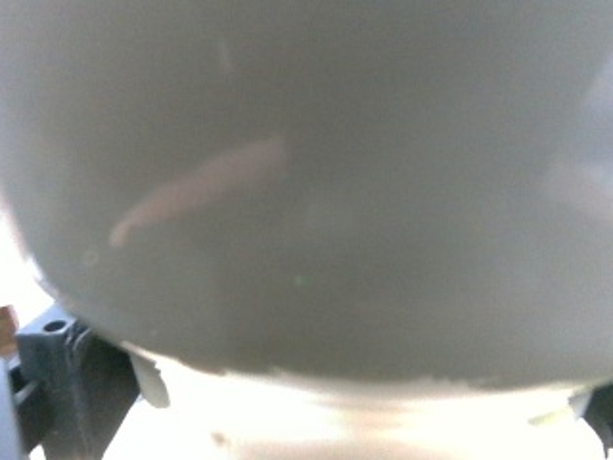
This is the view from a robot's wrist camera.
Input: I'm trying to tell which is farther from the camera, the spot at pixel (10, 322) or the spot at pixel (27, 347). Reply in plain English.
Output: The spot at pixel (10, 322) is further.
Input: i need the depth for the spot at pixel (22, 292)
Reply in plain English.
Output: I'd estimate 128cm.
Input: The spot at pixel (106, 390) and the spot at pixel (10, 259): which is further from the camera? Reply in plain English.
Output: I'd go with the spot at pixel (10, 259).
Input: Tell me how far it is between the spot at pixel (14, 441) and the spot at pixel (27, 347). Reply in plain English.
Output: Best guess: 2cm.
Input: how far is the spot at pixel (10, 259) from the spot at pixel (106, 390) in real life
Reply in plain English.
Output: That's roughly 143cm.
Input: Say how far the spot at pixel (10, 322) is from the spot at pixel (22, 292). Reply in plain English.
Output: They're about 43cm apart.
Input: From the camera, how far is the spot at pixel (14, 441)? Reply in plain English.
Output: 6cm from the camera.
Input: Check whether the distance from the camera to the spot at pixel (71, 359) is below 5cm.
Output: No.
